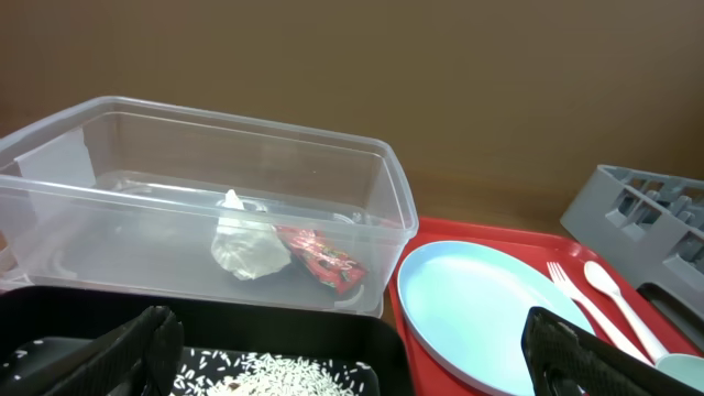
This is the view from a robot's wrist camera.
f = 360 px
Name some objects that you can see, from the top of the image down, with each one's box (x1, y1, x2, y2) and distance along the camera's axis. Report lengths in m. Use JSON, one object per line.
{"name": "clear plastic container", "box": [0, 97, 418, 312], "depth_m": 0.227}
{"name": "white plastic bag", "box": [211, 189, 290, 280], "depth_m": 0.267}
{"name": "red tray", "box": [389, 218, 698, 396], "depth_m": 0.470}
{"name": "red snack wrapper", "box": [276, 227, 367, 295], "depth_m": 0.280}
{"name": "light blue plate", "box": [398, 241, 593, 395], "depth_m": 0.355}
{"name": "white plastic fork", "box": [547, 262, 652, 366], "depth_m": 0.419}
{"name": "black tray", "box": [0, 286, 414, 396], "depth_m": 0.237}

